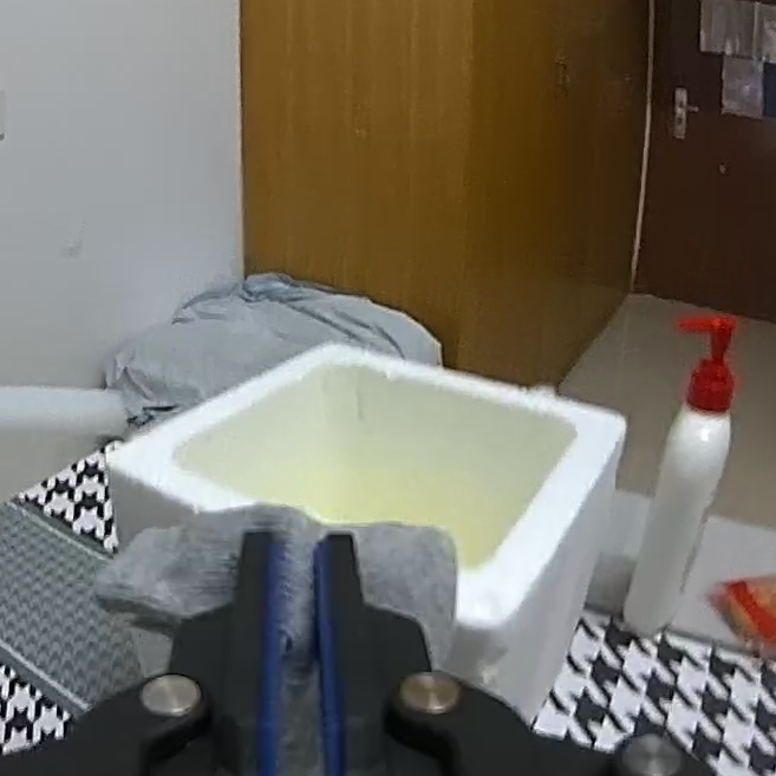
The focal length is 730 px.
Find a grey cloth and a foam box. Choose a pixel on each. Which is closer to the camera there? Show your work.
Grey cloth: at (232, 332), depth ≈ 155.5 cm
Foam box: at (343, 434), depth ≈ 40.3 cm
Compare the depths: 40.3 < 155.5
Closer to the camera: foam box
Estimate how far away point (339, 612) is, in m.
0.097
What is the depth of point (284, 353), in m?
1.452
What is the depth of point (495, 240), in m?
1.622
